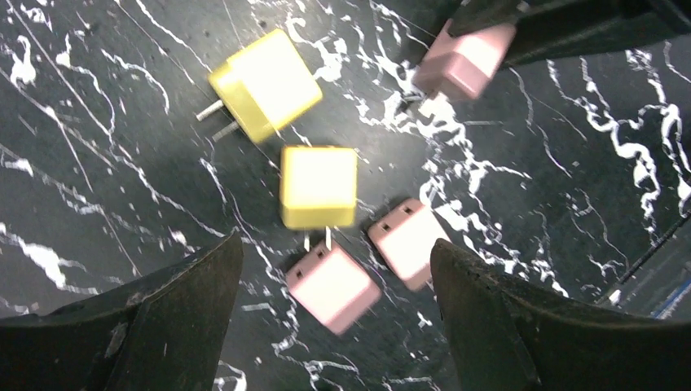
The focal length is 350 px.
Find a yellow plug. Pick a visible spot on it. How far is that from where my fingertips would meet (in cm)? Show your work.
Where the fingertips would meet: at (333, 240), depth ≈ 14.9 cm
Yellow plug: at (262, 81), depth ≈ 17.2 cm
Ahead = object depth - fingertip depth = 17.2 - 14.9 = 2.3 cm
Right of the fingertips ≈ -3.5 cm
Down from the fingertips ≈ -7.5 cm
Distance = √(ahead² + right² + down²) = √(2.3² + (-3.5)² + (-7.5)²) = 8.6 cm
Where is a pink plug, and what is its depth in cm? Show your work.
Position in the image: (407, 232)
Edge pixels: (388, 263), (439, 224)
Span in the image = √((439 - 388)² + (263 - 224)²) = 64 px
Actual span ≈ 4.1 cm
Distance = focal length × actual span / span in the image = 350 × 4.1 / 64 = 22.4 cm
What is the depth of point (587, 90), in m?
0.259
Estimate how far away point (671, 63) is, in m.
0.274
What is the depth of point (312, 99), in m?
0.184
